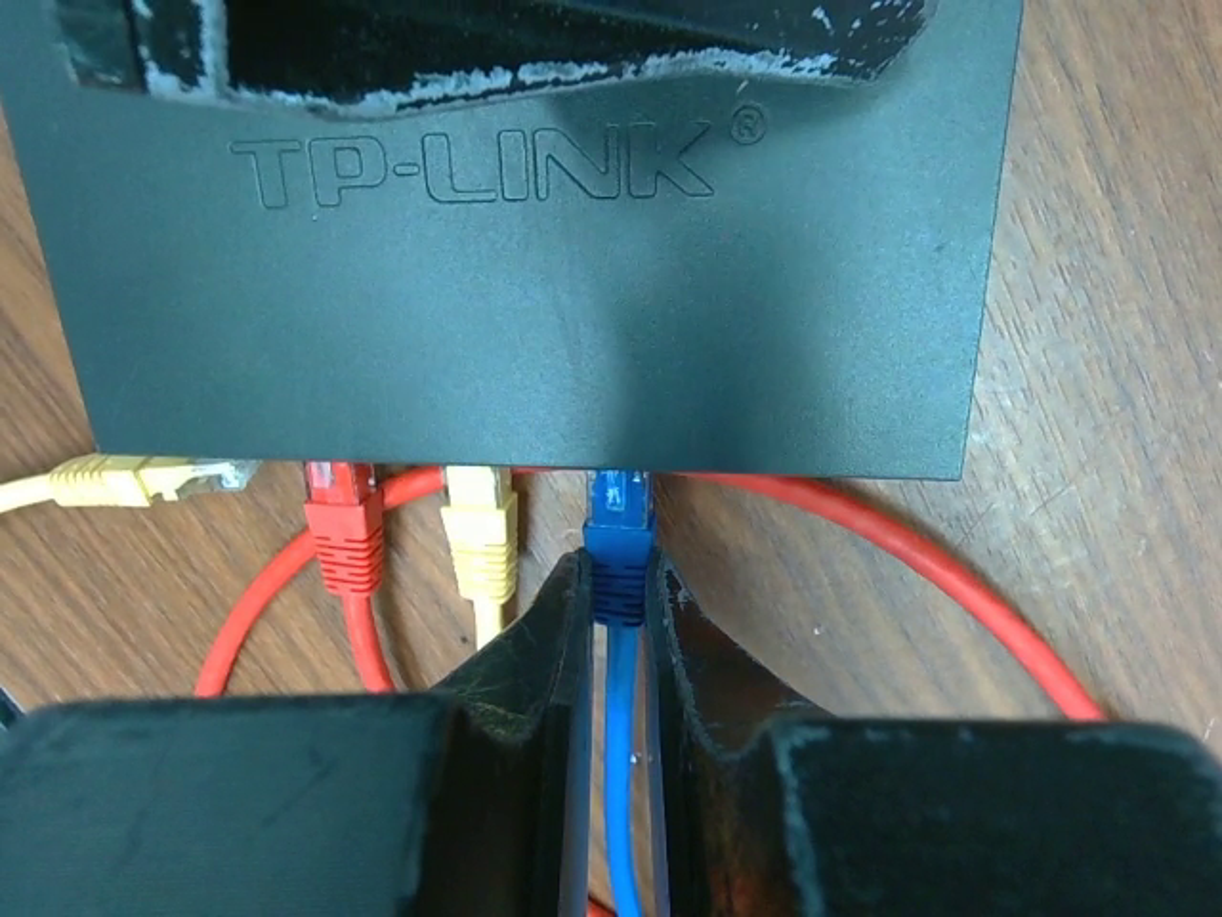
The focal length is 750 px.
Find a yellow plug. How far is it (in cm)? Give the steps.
Position in the image: (482, 514)
Edge pixels: (453, 556), (516, 556)
Size in the image = 516 - 453 = 63 px
Real size ≈ 1.3 cm
Distance from the camera = focal length × real size / size in the image = 750 × 1.3 / 63 = 15.5 cm
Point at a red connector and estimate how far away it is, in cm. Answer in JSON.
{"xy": [346, 497], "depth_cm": 14.9}
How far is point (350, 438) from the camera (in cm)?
13.1
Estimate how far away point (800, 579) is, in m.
0.157
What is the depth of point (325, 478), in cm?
14.7
